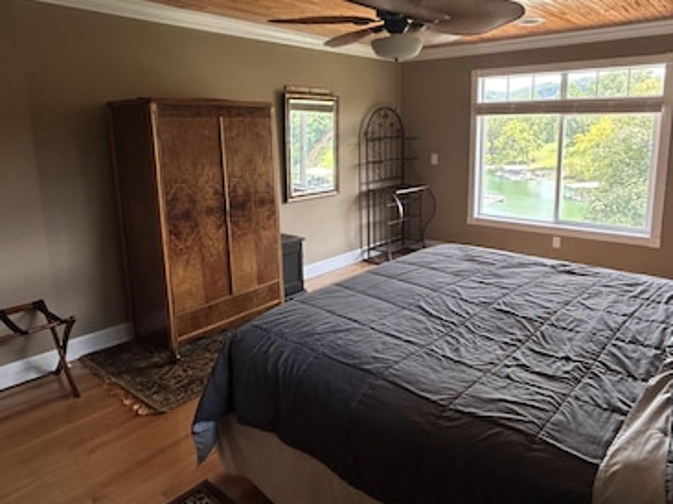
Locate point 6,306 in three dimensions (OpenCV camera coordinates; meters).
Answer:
(-1.93, 0.30, 3.12)

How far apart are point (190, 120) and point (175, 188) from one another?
1.48 ft

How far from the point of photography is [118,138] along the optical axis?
10.8 feet

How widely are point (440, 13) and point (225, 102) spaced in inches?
68.8

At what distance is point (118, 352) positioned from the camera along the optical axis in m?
3.54

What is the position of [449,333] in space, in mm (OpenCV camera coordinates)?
(476, 327, 1976)

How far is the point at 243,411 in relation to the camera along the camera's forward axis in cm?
202

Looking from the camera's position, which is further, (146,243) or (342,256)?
(342,256)

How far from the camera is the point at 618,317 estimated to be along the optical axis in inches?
79.0

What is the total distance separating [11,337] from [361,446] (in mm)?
2314

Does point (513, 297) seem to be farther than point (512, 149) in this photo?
No

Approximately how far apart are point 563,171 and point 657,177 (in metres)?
0.83

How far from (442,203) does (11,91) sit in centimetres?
396

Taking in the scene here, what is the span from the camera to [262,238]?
12.4ft

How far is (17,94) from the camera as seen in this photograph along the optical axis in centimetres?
291

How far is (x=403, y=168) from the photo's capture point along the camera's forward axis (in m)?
5.64

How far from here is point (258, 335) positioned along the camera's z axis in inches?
81.5

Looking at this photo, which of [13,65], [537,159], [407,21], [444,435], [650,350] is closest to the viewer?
[444,435]

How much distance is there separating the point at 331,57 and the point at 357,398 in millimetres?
3835

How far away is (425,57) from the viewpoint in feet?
16.6

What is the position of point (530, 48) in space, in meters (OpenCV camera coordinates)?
(1.88, -1.96, 4.32)

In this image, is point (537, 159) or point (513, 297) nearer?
point (513, 297)

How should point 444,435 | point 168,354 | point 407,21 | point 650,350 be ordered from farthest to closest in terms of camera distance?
point 168,354 → point 407,21 → point 650,350 → point 444,435
